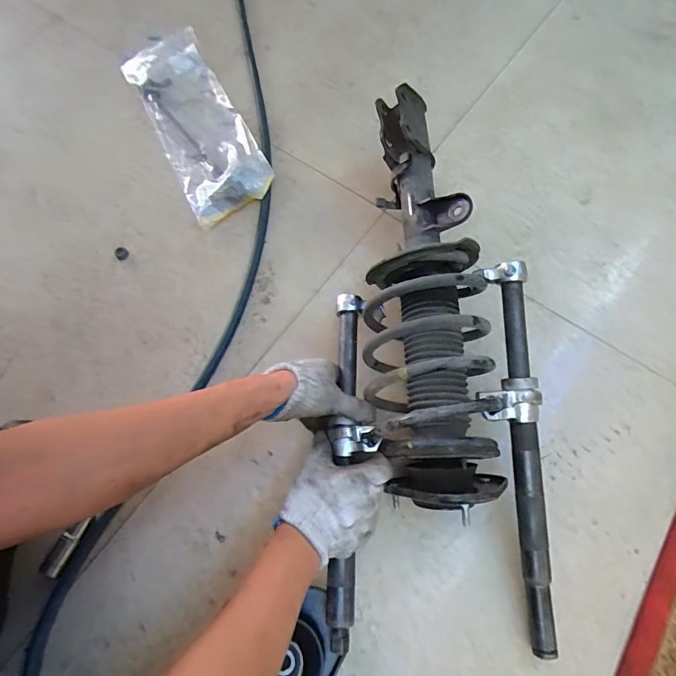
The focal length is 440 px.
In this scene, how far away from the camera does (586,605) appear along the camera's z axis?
21.13 inches

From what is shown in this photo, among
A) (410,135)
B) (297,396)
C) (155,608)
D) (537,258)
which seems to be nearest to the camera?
(297,396)

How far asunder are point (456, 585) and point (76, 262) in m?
0.721

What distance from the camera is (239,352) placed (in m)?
0.658

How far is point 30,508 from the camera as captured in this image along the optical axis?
335 mm

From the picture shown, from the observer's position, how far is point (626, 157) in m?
0.781

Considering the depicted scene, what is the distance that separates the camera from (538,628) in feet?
1.670

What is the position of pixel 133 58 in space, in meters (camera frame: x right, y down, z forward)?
(-0.387, -0.529, 0.841)

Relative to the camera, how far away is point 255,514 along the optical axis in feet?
1.901

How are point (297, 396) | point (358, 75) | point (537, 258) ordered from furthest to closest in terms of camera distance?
point (358, 75) → point (537, 258) → point (297, 396)

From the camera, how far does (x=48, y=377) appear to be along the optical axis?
0.637 meters

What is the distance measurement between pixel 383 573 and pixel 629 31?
3.718 ft

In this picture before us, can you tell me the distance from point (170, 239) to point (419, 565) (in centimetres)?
59.6

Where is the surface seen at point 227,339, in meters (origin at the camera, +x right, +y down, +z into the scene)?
(-0.165, 0.002, 0.667)

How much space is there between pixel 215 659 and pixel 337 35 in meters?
1.016

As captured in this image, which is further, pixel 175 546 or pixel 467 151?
pixel 467 151

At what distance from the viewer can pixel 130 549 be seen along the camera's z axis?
1.839 ft

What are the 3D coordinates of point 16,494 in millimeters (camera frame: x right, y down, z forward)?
(-238, 116, 328)

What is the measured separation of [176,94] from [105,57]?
0.165 metres

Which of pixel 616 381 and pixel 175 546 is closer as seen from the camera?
pixel 175 546

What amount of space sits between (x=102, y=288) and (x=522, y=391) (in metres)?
0.622

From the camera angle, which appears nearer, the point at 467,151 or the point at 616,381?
the point at 616,381

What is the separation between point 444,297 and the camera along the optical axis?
1.845 feet
